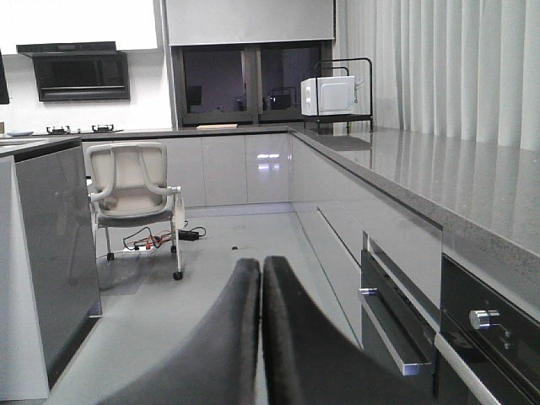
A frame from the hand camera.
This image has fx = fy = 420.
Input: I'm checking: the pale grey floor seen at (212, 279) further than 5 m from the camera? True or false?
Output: False
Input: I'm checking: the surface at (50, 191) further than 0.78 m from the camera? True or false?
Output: True
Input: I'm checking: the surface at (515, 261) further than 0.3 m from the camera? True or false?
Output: True
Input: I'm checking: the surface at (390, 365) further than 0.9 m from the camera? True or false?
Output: True
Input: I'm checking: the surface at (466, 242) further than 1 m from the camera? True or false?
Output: False
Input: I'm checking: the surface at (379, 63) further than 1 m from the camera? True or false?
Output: True
